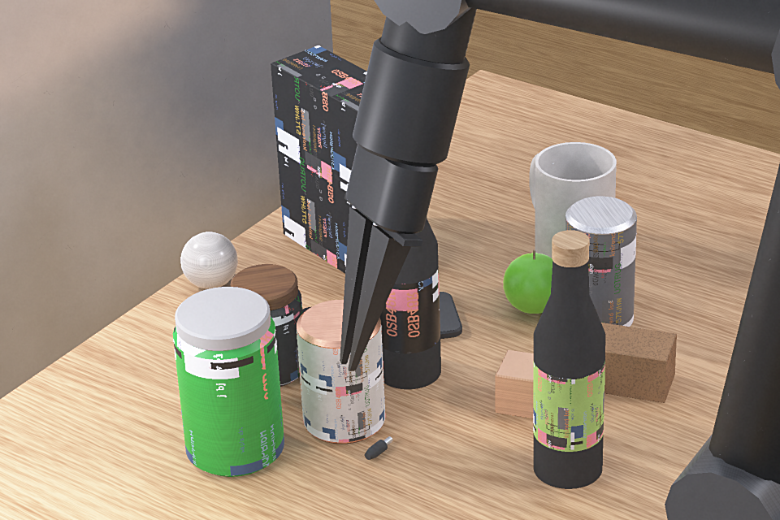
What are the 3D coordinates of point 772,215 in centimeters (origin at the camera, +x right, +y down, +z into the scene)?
(23.9, -2.8, 126.5)

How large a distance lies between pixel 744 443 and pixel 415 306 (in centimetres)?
52.0

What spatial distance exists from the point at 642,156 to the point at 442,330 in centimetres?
41.1

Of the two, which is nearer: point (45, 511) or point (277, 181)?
point (45, 511)

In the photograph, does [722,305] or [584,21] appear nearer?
[584,21]

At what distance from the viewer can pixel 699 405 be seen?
1827 millimetres

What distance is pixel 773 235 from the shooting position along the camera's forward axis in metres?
1.26

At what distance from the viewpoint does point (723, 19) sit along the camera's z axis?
1.24m

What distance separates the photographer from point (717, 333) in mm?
1923

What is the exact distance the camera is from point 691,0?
125.4 cm

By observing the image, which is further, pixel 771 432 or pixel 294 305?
pixel 294 305

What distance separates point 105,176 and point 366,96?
847mm

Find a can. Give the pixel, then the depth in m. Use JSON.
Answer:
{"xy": [608, 254], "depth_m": 1.871}

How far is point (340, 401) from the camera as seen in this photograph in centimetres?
176.7

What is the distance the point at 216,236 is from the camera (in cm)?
200.3

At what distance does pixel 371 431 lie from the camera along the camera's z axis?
5.893 feet

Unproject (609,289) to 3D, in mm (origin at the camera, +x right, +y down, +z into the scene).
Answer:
(205, 28, 1891)

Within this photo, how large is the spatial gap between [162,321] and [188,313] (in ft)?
0.87
